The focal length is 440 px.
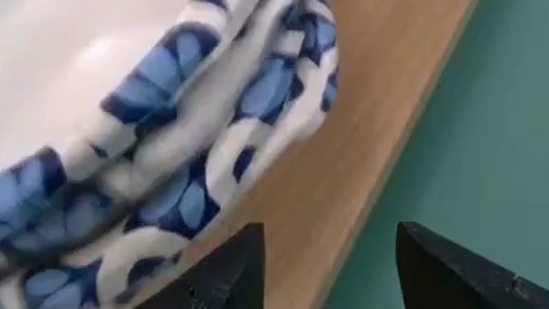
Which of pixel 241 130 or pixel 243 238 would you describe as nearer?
pixel 243 238

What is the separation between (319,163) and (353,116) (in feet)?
0.08

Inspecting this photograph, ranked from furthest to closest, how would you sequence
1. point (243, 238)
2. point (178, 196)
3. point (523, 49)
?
point (523, 49) → point (178, 196) → point (243, 238)

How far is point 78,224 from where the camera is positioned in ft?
0.36

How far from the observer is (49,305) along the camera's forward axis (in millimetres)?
111

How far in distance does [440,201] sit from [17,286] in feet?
0.54

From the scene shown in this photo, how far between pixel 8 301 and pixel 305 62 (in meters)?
0.10

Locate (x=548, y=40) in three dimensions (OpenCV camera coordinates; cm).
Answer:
(14.0, -5.8, 22.1)

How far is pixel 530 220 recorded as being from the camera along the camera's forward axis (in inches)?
7.10

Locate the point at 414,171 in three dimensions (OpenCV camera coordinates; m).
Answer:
(0.067, 0.008, 0.209)

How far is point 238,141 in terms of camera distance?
12.1 centimetres

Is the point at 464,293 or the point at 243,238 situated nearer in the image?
the point at 464,293

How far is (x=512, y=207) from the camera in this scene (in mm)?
186

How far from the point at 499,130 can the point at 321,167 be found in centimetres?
9.3

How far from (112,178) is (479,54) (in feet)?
0.65

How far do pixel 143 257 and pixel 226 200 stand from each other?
2.6cm

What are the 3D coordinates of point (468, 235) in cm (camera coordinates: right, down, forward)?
(8.3, 3.5, 18.6)

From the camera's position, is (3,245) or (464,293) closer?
(464,293)

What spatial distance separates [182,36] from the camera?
10.8 cm

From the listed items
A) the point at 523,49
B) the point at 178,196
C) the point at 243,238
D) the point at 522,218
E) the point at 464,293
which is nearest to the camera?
the point at 464,293

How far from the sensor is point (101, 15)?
186 mm

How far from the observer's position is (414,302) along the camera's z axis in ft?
0.30

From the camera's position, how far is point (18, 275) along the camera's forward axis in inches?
4.48
